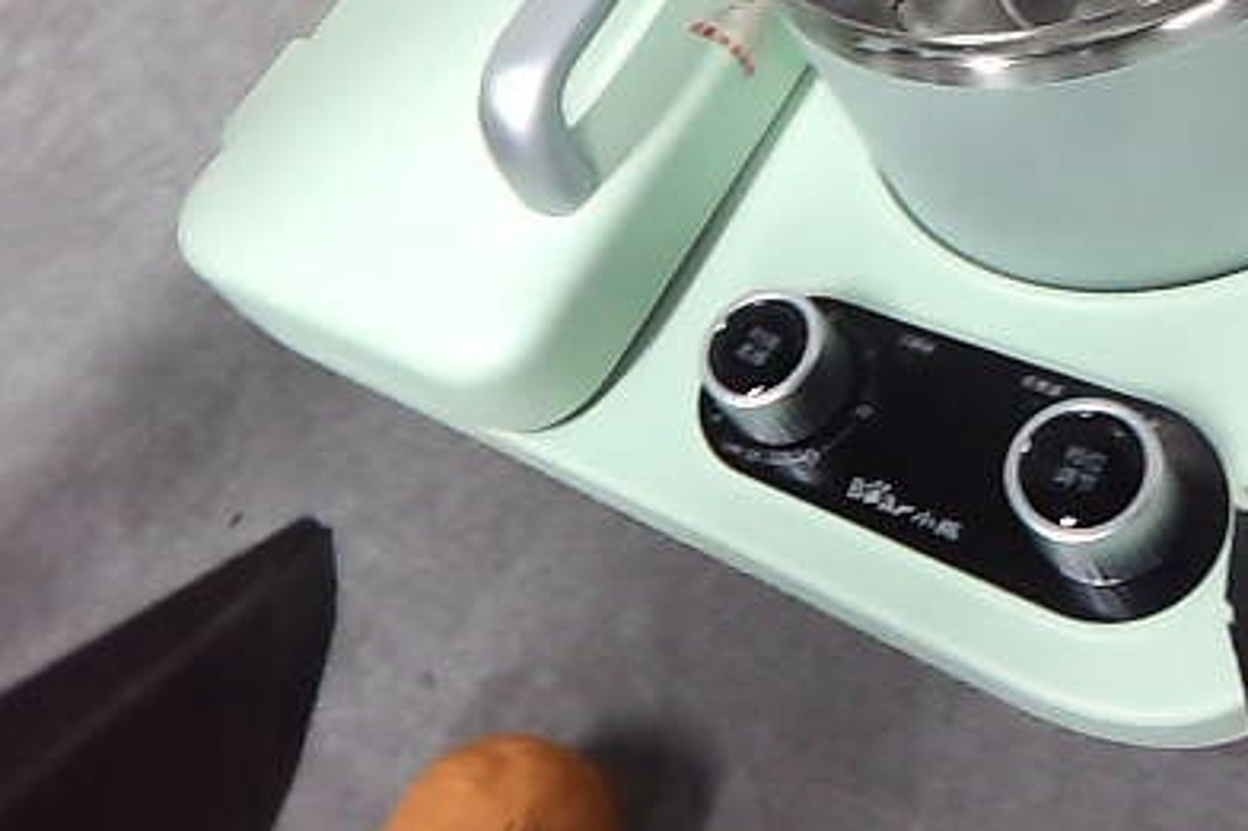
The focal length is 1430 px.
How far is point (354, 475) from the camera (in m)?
0.479
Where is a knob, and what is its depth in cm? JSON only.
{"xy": [778, 364], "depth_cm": 33.8}
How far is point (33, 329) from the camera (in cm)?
60.2
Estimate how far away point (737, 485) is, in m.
0.346
